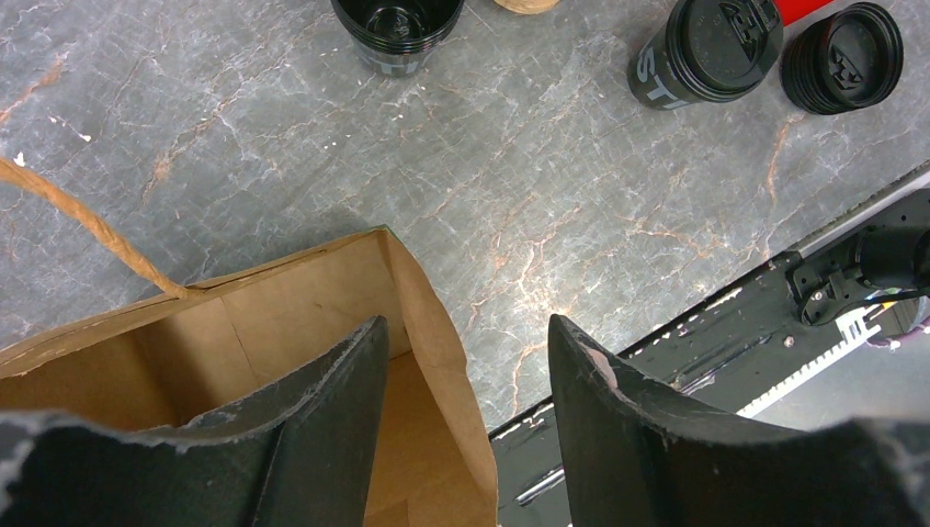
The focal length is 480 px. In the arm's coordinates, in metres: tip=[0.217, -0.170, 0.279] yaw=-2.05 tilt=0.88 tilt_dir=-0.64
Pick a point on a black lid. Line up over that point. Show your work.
Black lid: at (730, 27)
Where the gripper would land: (412, 280)
Error right in the image ≈ 0.229 m
Error up in the image ≈ 0.188 m
Image right, in the arm's axes = (cos(yaw), sin(yaw)) = (cos(-2.05), sin(-2.05)) = (-0.461, -0.887)
Image up, in the arm's axes = (-sin(yaw), cos(yaw)) = (0.887, -0.461)
Move = error right × image right + error up × image up = 0.229 × (-0.461, -0.887) + 0.188 × (0.887, -0.461) = (0.061, -0.290) m
New position = tip + move = (0.217, -0.170) + (0.061, -0.290) = (0.278, -0.460) m
Length of the move = √(0.061² + (-0.290)²) = 0.296 m
Lined up to begin with (within 0.02 m)? 0.296 ≥ 0.02, so no
